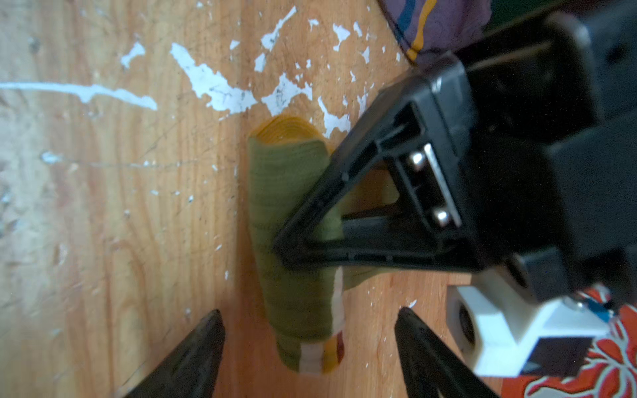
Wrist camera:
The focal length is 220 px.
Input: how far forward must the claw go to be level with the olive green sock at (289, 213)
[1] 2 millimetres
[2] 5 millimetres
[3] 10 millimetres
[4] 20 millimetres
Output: 4
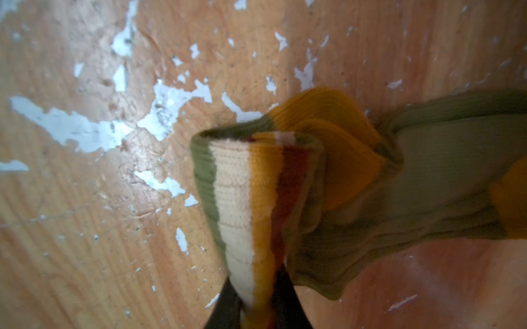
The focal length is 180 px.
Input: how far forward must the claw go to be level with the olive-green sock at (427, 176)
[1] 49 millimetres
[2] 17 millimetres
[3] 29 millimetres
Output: 3
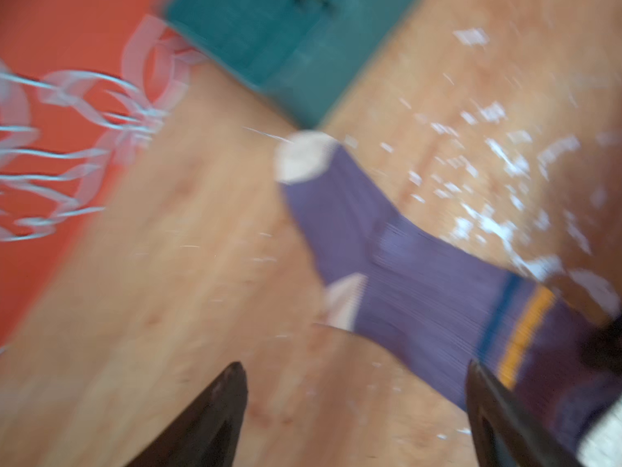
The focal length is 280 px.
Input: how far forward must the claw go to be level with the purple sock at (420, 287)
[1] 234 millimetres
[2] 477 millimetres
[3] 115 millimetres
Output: 3
